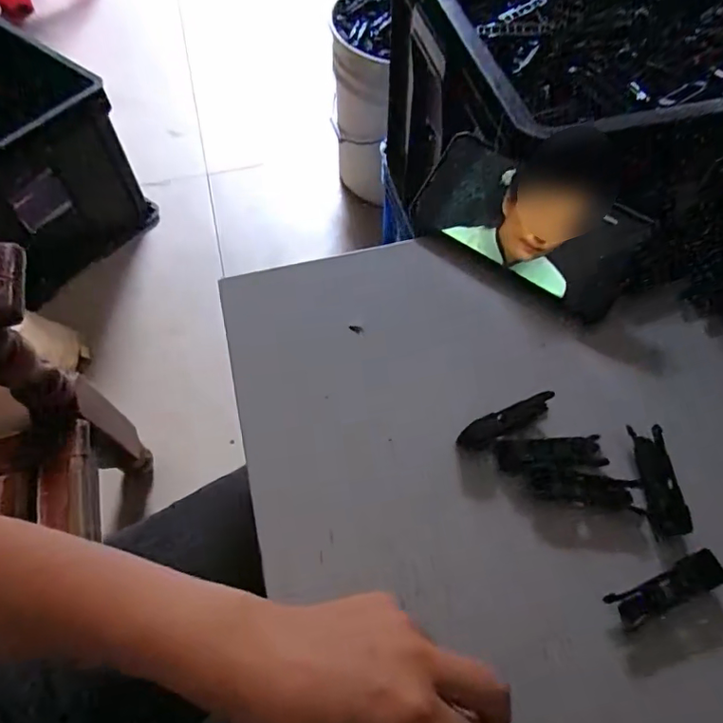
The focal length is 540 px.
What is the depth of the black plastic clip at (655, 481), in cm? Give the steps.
Edge pixels: (630, 426), (667, 539)
Real span parallel to the image plane ≈ 7.1 cm
Apparent span = √((667 - 630)² + (539 - 426)²) = 119 px
Distance from the camera = focal length · real span / apparent span = 540 · 7.1 / 119 = 32.2 cm
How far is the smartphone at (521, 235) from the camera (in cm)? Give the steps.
Edge pixels: (449, 143), (638, 249)
Real span parallel to the image plane ≈ 16.1 cm
Apparent span = √((638 - 449)² + (249 - 143)²) = 217 px
Distance from the camera = focal length · real span / apparent span = 540 · 16.1 / 217 = 40.1 cm
